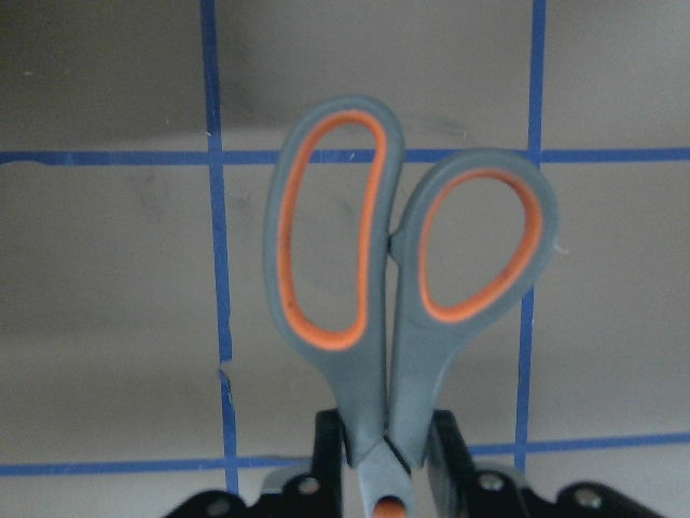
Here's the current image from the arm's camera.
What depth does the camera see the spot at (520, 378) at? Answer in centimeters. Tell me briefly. Close to 40 centimeters.
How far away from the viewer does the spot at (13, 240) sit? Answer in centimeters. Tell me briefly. Close to 36 centimeters.
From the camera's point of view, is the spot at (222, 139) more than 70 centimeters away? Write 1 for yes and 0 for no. 0
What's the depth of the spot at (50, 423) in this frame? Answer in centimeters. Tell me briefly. Close to 38 centimeters.
